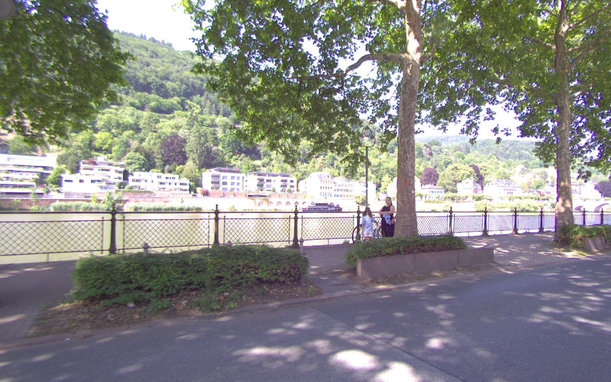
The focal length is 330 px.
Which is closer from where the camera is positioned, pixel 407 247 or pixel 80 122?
pixel 407 247

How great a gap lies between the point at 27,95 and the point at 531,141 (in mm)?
27273

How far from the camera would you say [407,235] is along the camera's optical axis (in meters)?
8.08

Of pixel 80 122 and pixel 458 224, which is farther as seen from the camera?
pixel 458 224

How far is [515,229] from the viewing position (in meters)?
16.6

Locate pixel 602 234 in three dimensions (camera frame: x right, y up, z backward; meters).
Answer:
(11.32, -1.60, -12.40)

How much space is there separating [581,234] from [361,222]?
27.7 ft

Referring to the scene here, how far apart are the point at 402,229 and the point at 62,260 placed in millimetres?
8155

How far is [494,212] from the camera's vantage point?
1573 cm

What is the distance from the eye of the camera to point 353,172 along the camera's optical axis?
13916 millimetres

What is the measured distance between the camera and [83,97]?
10020mm

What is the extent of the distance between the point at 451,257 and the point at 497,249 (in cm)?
401

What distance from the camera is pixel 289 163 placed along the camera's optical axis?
52.5 ft

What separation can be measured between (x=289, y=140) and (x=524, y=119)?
44.0ft

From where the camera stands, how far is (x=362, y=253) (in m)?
6.76

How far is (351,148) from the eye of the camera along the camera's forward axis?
1383 centimetres

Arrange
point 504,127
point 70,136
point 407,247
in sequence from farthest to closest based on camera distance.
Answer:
point 504,127 → point 70,136 → point 407,247

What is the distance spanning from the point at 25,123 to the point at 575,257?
53.9 ft

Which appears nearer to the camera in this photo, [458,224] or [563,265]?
[563,265]

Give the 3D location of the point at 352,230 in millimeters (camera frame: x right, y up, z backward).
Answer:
(1600, -1276, -11255)

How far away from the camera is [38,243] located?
7614 millimetres

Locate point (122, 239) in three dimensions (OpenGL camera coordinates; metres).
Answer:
(-4.52, -1.15, -8.26)

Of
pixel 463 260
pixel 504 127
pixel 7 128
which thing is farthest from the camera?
pixel 504 127
